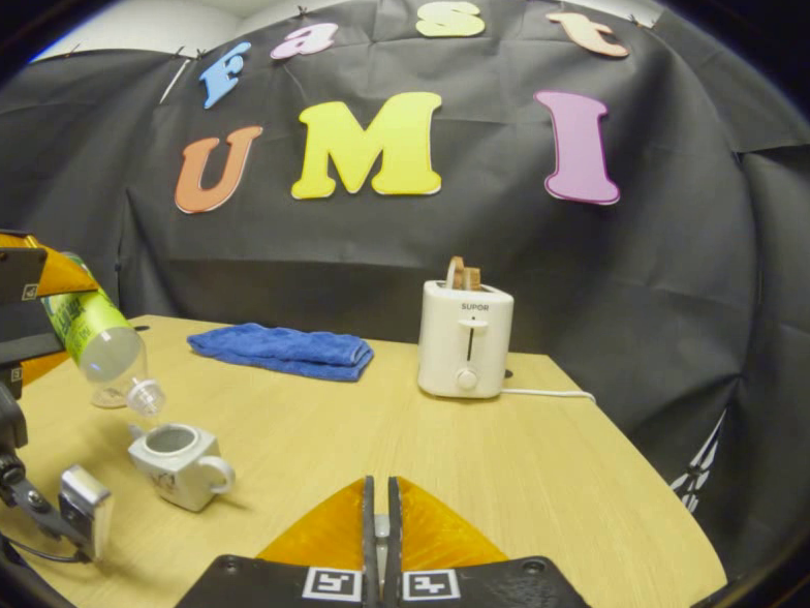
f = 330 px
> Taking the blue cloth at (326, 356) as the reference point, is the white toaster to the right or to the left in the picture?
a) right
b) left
a
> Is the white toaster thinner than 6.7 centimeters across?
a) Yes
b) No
b
